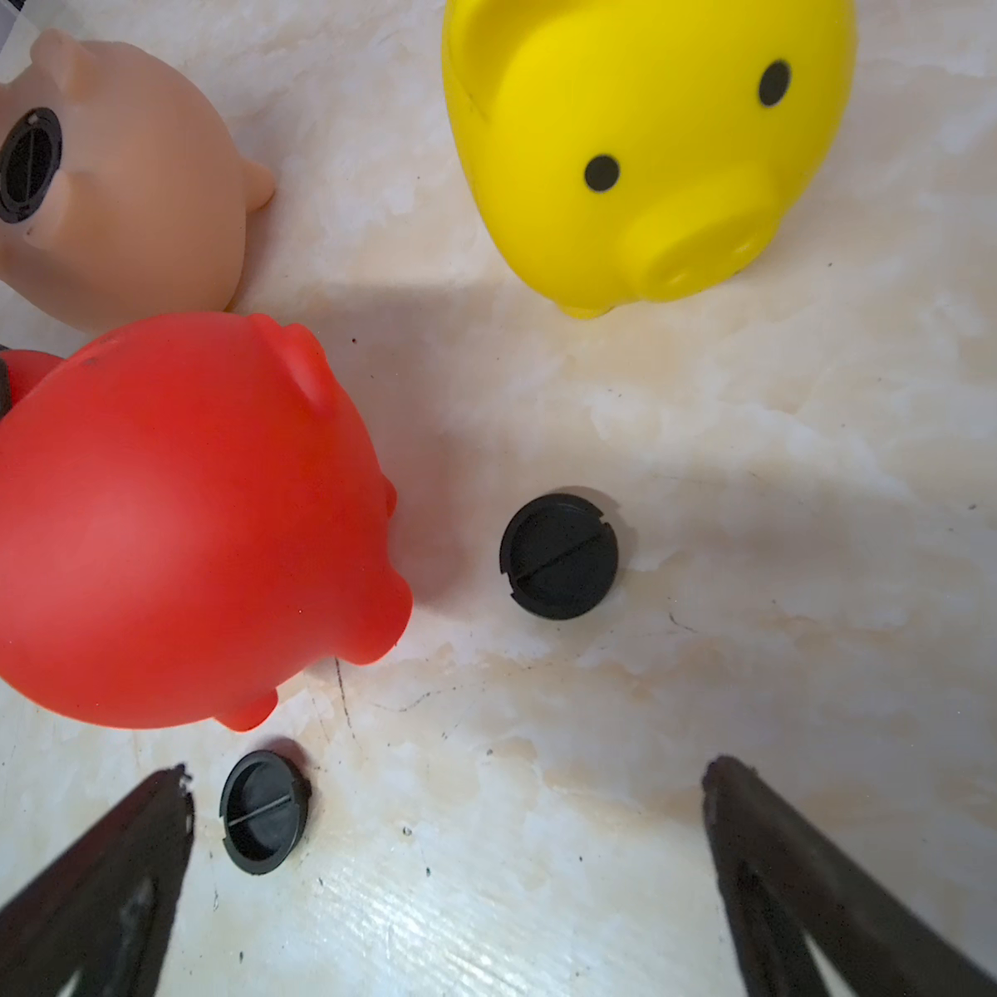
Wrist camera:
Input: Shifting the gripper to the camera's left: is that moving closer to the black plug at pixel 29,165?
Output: yes
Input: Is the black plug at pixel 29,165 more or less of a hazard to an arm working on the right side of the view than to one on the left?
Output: less
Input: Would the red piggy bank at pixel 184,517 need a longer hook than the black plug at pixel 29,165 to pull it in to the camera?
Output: no
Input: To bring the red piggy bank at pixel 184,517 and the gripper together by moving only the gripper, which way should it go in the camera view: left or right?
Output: left
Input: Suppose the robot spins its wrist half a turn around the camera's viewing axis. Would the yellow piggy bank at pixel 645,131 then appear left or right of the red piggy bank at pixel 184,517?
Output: left
